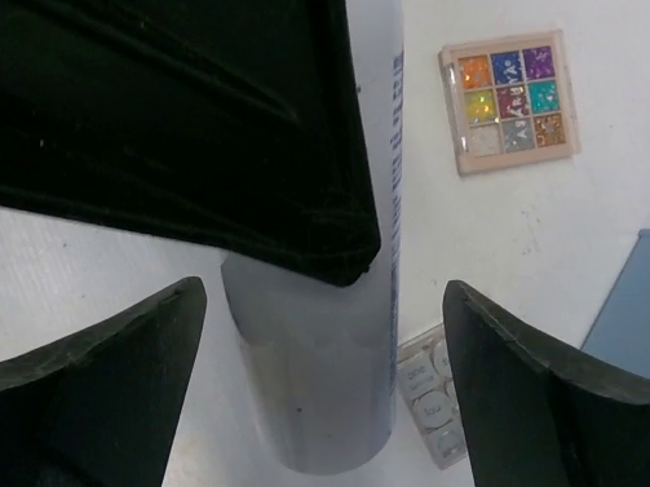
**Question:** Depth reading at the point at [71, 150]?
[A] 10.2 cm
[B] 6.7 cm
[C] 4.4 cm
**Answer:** [B] 6.7 cm

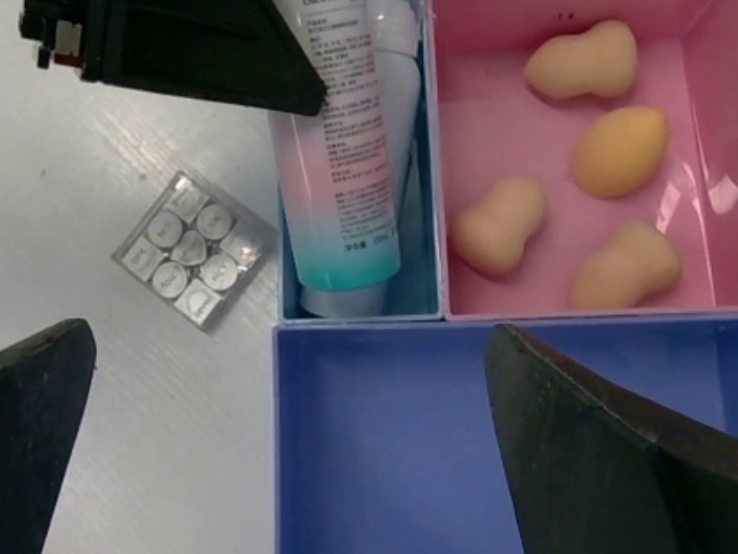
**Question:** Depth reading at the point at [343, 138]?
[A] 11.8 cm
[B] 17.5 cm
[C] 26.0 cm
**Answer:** [C] 26.0 cm

